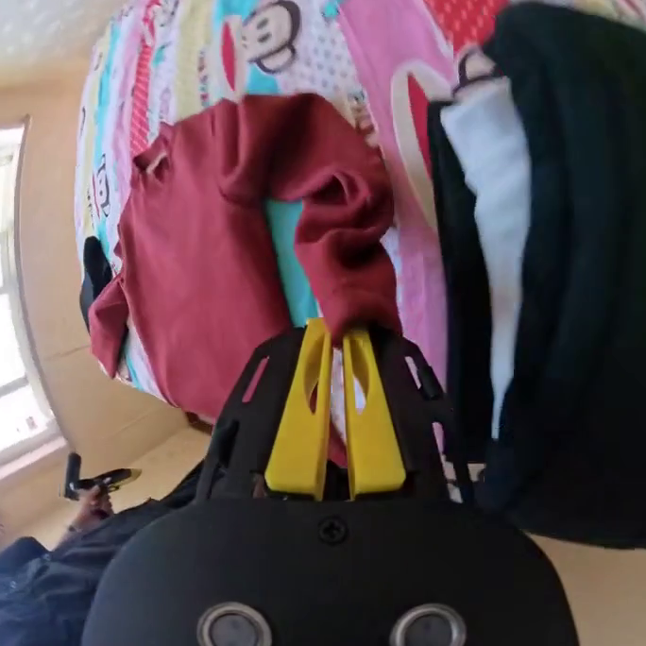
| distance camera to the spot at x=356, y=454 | 65 mm. |
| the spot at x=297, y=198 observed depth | 273 mm. |
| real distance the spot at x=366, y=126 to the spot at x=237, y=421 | 288 mm. |
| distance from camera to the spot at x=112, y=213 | 533 mm. |
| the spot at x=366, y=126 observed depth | 228 mm. |
